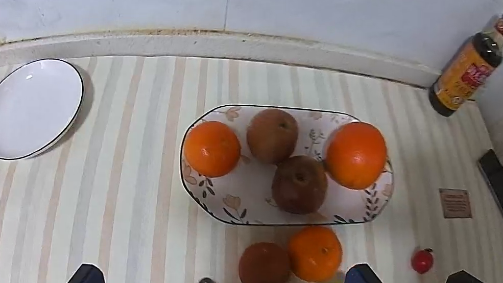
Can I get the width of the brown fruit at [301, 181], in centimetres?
approx. 6.0cm
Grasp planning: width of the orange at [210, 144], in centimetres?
approx. 6.3cm
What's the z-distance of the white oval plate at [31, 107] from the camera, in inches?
approx. 15.5in
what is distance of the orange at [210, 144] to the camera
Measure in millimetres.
approx. 332mm
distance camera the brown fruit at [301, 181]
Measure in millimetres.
approx. 322mm
